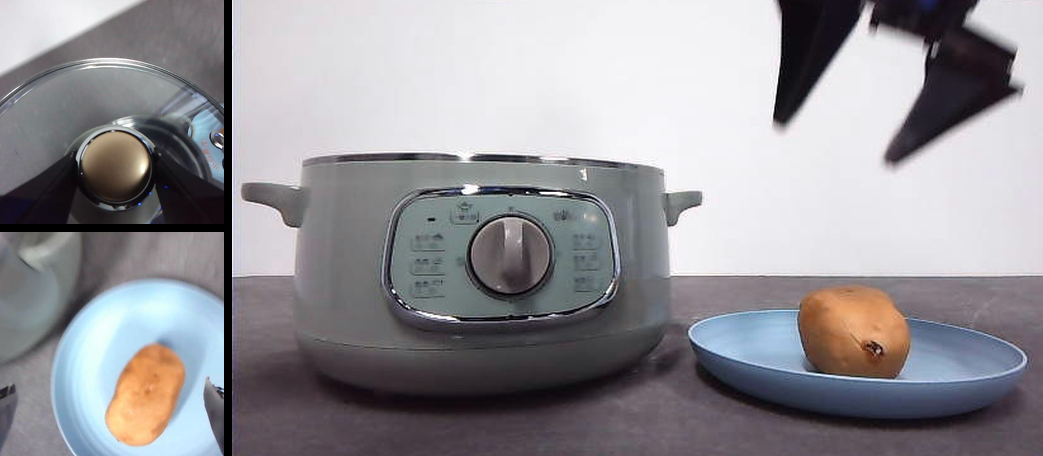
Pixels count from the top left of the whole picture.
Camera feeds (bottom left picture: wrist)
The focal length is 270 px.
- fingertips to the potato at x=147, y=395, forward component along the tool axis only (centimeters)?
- around 8.0 centimeters
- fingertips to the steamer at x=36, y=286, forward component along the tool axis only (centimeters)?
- around 11.1 centimeters
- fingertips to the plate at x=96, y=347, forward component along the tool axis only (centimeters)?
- around 15.3 centimeters
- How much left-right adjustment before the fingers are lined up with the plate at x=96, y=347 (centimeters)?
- 1.7 centimeters to the left
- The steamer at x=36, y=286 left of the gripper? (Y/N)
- Y
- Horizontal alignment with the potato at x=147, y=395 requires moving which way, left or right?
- right
